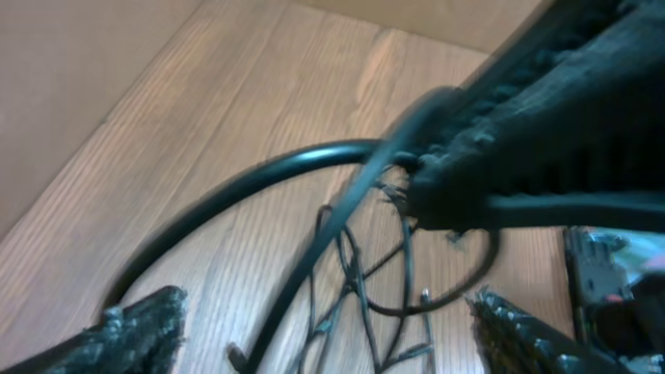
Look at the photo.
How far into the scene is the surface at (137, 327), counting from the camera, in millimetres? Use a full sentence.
The surface at (137, 327) appears at a camera distance of 72 millimetres.
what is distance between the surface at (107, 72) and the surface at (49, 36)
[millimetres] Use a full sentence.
A straight line from the surface at (107, 72) to the surface at (49, 36) would be 103 millimetres long.
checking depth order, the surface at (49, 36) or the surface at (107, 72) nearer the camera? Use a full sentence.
Measured from the camera, the closer of the surface at (49, 36) and the surface at (107, 72) is the surface at (49, 36).
